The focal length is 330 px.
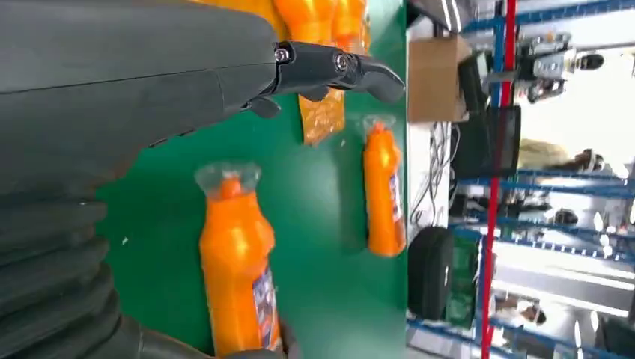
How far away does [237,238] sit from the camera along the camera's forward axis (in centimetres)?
32.2

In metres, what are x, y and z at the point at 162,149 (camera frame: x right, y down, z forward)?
(-0.148, -0.031, 0.311)

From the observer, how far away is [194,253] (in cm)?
34.4

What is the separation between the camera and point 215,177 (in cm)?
32.5

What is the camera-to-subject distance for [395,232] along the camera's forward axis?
618 mm

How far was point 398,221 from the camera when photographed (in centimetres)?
62.7

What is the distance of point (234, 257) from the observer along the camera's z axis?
318 mm

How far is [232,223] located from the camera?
32.4cm

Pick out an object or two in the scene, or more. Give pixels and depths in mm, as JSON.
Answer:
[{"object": "held bottle", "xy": [236, 268], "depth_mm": 319}]

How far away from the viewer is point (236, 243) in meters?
0.320
